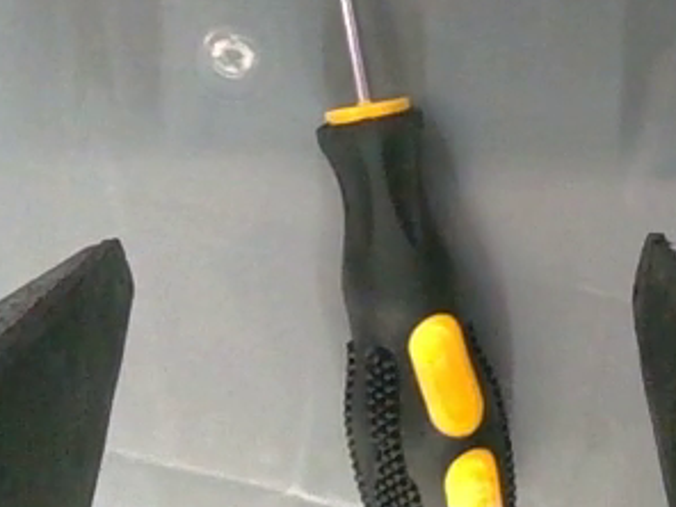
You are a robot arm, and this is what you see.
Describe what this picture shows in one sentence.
A screwdriver with a black and yellow handle lies on a grey surface between the two dark, open jaws of a gripper.

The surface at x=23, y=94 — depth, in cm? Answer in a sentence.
Relative to the camera, the surface at x=23, y=94 sits at a depth of 17.4 cm.

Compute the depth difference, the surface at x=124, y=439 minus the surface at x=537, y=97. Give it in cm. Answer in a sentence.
The surface at x=124, y=439 is more remote from the camera than the surface at x=537, y=97 by 2.5 cm.

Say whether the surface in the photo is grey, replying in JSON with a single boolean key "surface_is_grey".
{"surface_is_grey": true}

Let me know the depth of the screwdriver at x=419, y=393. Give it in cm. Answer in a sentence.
The distance from the camera to the screwdriver at x=419, y=393 comes out to 15.6 cm.

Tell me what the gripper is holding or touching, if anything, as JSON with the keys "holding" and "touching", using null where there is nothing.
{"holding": null, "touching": null}

